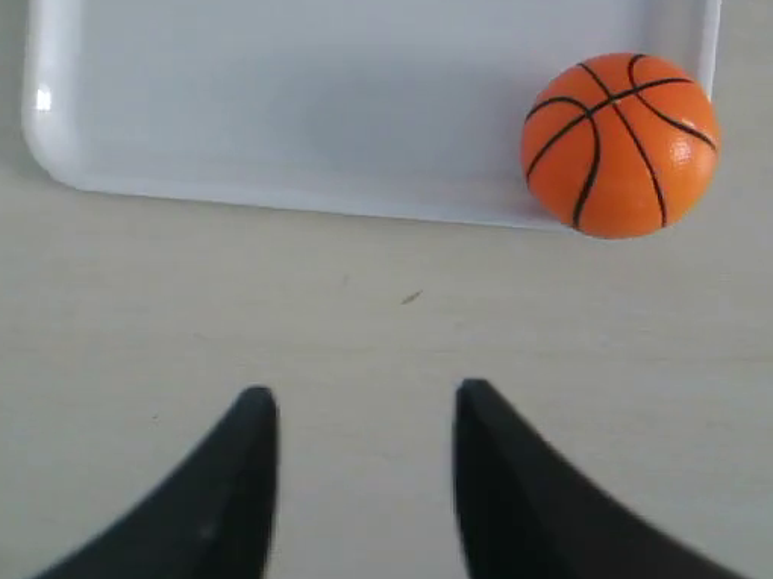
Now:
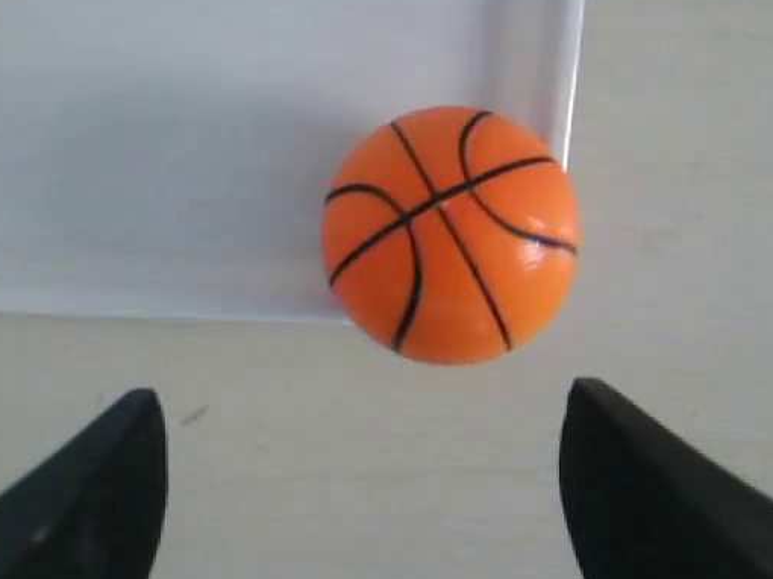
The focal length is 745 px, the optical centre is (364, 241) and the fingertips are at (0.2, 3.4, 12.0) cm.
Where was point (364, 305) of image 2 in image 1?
[552, 186]
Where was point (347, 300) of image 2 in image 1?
[539, 184]
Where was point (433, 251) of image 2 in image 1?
[609, 135]
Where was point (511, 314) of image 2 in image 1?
[667, 192]
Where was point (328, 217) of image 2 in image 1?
[527, 127]
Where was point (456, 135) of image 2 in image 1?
[626, 63]
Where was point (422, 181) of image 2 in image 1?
[601, 90]
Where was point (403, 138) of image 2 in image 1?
[587, 68]
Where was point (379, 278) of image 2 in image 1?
[567, 161]
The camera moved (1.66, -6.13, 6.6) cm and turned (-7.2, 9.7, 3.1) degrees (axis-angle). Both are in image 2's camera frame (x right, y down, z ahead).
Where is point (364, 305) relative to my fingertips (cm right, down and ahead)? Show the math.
Match in image 1: (552, 186)
Lens distortion: small
With the camera's turn undone = (552, 186) rotated by (7.2, -9.7, -3.1) degrees = (418, 86)
Shift in y = 86 - 305 = -219 px
Pixels from centre = 86 - 241 = -155 px
Depth = (focal length × move down - pixels from centre × move ahead) / shift = (745 × (-6.13) - (-155) × 6.6) / (-219) = (-4566.85 - (-1023)) / (-219) = -3543.85 / (-219) = 16.2 cm
Right of the camera = (x - centre x) × depth / focal length = (364 - 364) × 16.2 / 745 = 0.0 cm
Down from the camera = (y - centre y) × depth / focal length = (305 - 241) × 16.2 / 745 = 1.4 cm
From the fingertips = (right, down, depth) - fingertips = (0.0, 1.4, 16.2) - (0.2, 3.4, 12.0) = (-0.2, -2.0, 4.2) cm
Is that point where the fingertips would close? no
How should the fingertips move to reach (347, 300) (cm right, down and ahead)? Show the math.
Match in image 1: (539, 184)
Lens distortion: small
With the camera's turn undone = (539, 184) rotated by (7.2, -9.7, -3.1) degrees = (406, 85)
Shift in y = 85 - 300 = -215 px
Pixels from centre = 85 - 241 = -156 px
Depth = (focal length × move down - pixels from centre × move ahead) / shift = (745 × (-6.13) - (-156) × 6.6) / (-215) = (-4566.85 - (-1029.6)) / (-215) = -3537.25 / (-215) = 16.5 cm
Right of the camera = (x - centre x) × depth / focal length = (347 - 364) × 16.5 / 745 = -0.4 cm
Down from the camera = (y - centre y) × depth / focal length = (300 - 241) × 16.5 / 745 = 1.3 cm
From the fingertips = (right, down, depth) - fingertips = (-0.4, 1.3, 16.5) - (0.2, 3.4, 12.0) = (-0.6, -2.1, 4.5) cm
Is that point where the fingertips would close? no
